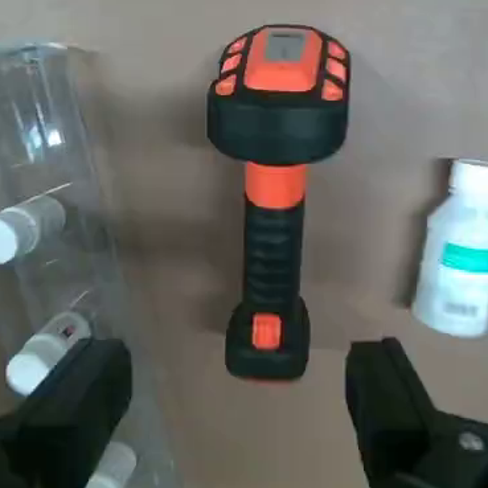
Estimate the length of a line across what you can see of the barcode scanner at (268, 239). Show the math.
Physical span ≈ 19.6 cm
Opposite edges: (260, 378), (282, 25)
Apparent span = √((282 − 260)² + (378 − 25)²) = 354 px
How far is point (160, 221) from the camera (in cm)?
34.3
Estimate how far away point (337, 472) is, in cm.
37.4
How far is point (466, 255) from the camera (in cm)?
28.8
